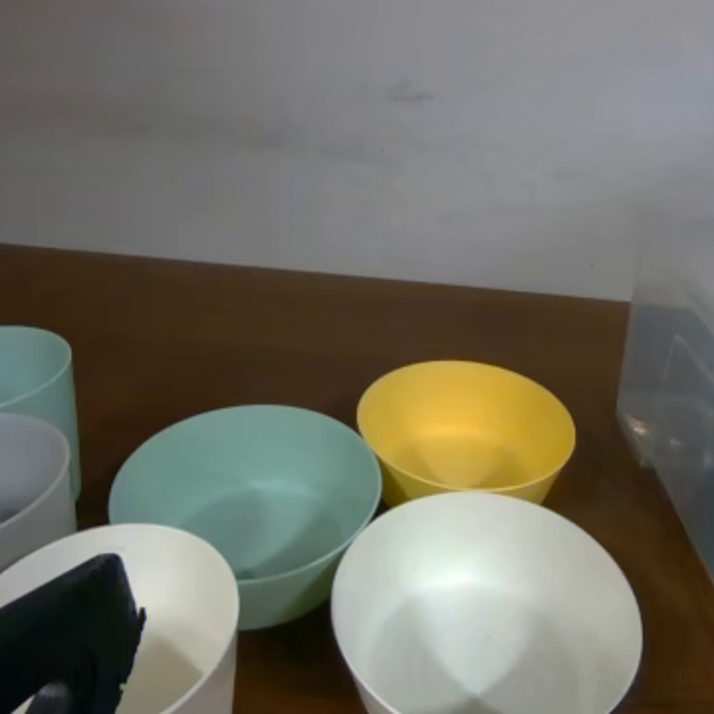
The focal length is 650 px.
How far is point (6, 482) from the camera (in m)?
0.267
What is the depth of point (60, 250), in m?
0.613
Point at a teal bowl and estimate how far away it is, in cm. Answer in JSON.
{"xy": [256, 476], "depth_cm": 34.8}
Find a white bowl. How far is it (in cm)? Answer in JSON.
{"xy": [490, 621], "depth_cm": 28.7}
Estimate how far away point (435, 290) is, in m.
0.610
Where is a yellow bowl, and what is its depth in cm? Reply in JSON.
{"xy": [469, 429], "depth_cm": 41.0}
